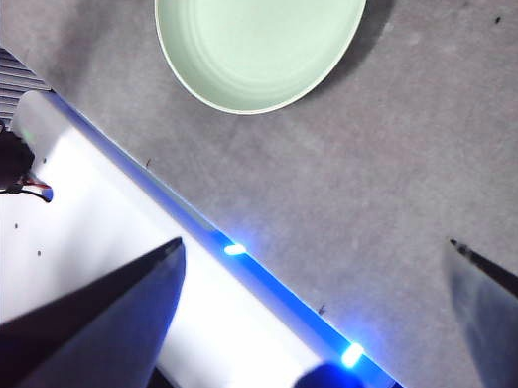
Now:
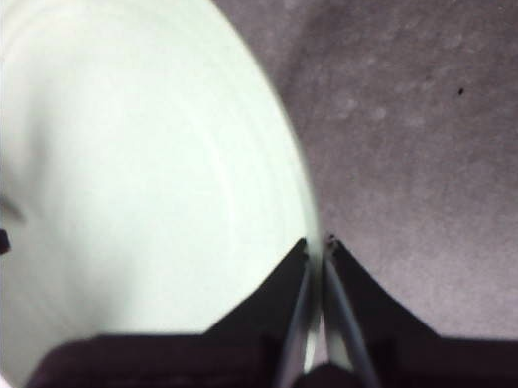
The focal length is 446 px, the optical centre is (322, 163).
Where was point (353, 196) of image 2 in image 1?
[378, 118]
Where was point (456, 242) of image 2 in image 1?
[473, 168]
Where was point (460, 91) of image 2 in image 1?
[497, 20]
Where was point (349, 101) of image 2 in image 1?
[385, 24]
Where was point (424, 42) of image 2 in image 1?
out of view
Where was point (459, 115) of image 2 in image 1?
[493, 44]
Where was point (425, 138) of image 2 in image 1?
[455, 65]
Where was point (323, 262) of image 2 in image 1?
on the gripper
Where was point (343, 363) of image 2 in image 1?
on the gripper
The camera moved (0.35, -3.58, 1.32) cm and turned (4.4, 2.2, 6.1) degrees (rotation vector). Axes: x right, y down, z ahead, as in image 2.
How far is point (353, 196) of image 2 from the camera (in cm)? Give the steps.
Same point in image 1: (378, 118)
Lens distortion: small
With the camera's turn undone = (378, 118) rotated by (-4.4, -2.2, -6.1) degrees = (357, 148)
Shift in y = 148 − 196 = -48 px
Pixels from centre = 148 − 163 = -15 px
Depth = (focal length × move down − pixels from centre × move ahead) / shift = (446 × (-3.58) − (-15) × 1.32) / (-48) = (-1596.68 − (-19.8)) / (-48) = -1576.88 / (-48) = 32.9 cm
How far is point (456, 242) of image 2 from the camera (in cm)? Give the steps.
Same point in image 1: (473, 168)
Lens distortion: small
With the camera's turn undone = (473, 168) rotated by (-4.4, -2.2, -6.1) degrees = (456, 187)
Shift in y = 187 − 242 = -55 px
Pixels from centre = 187 − 163 = 24 px
Depth = (focal length × move down − pixels from centre × move ahead) / shift = (446 × (-3.58) − 24 × 1.32) / (-55) = (-1596.68 − 31.68) / (-55) = -1628.36 / (-55) = 29.6 cm
